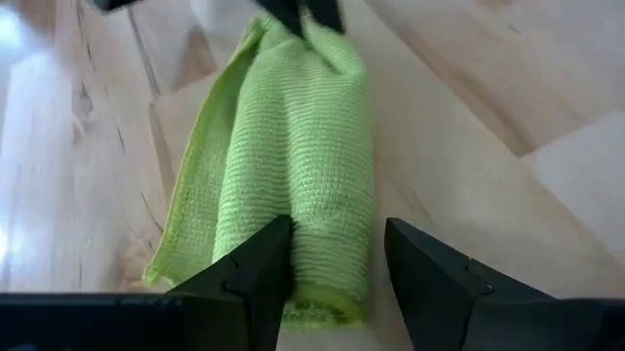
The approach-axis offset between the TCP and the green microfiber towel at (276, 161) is 1.4 cm.
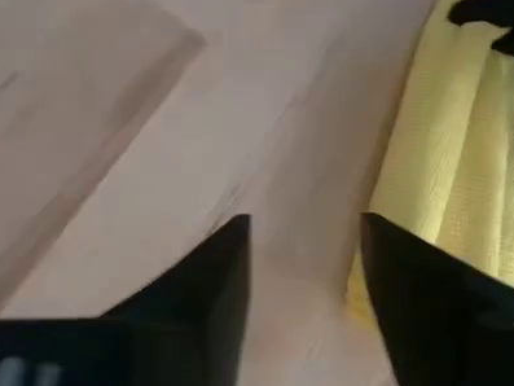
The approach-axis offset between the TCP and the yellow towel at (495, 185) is 7.2 cm.
